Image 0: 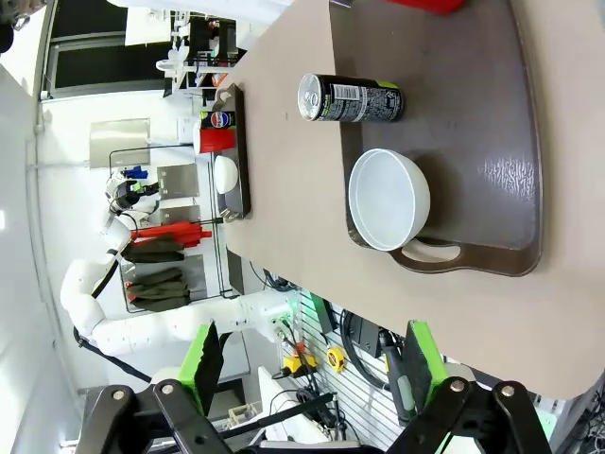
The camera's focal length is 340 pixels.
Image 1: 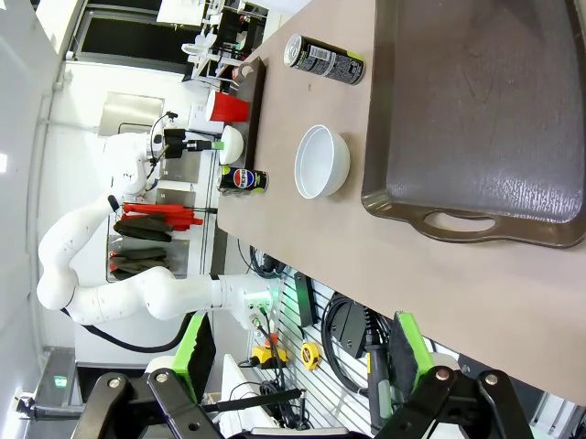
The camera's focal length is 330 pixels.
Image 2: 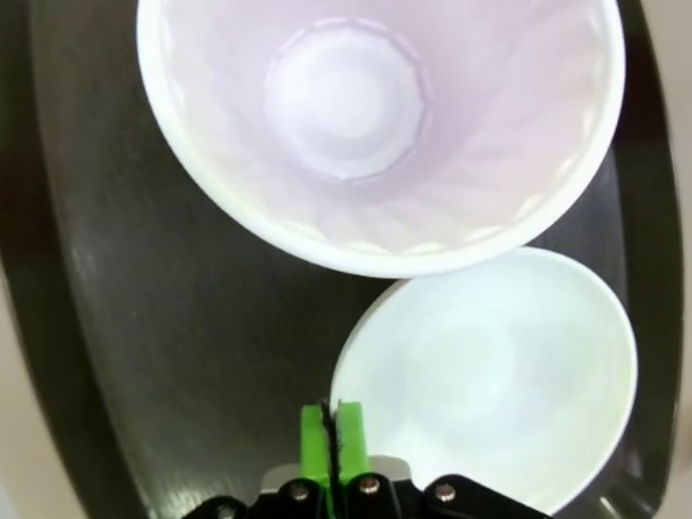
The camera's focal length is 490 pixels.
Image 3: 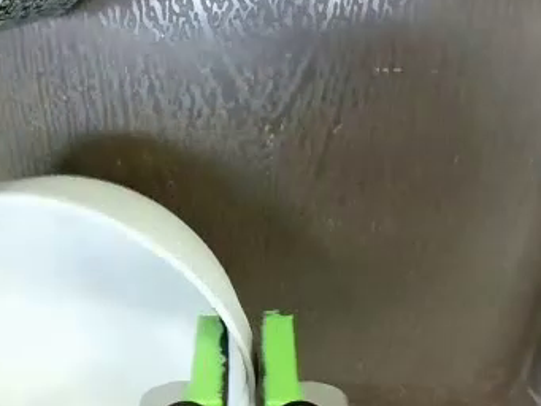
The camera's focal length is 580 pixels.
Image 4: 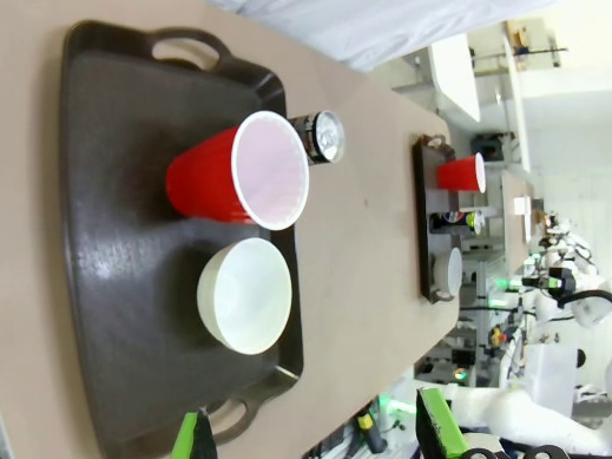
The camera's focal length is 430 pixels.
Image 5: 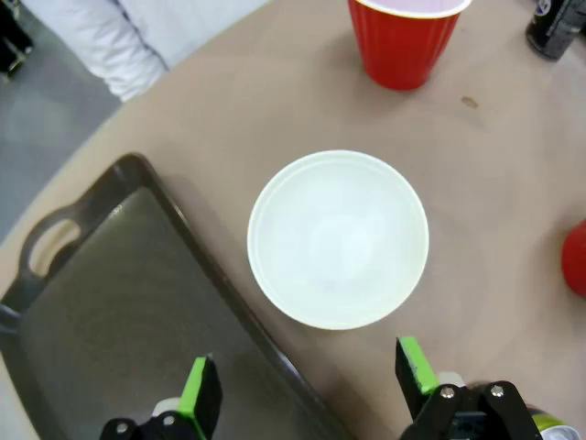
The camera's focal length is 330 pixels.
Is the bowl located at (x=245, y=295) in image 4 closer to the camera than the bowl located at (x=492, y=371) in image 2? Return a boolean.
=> false
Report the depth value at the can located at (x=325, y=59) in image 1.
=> approximately 43.0 cm
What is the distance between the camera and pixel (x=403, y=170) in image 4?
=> approximately 91.5 cm
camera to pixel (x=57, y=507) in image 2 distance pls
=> approximately 19.3 cm
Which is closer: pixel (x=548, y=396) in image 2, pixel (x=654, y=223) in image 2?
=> pixel (x=548, y=396) in image 2
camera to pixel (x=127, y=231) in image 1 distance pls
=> approximately 379.5 cm
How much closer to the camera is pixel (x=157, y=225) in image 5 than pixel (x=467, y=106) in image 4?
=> 131.8 cm
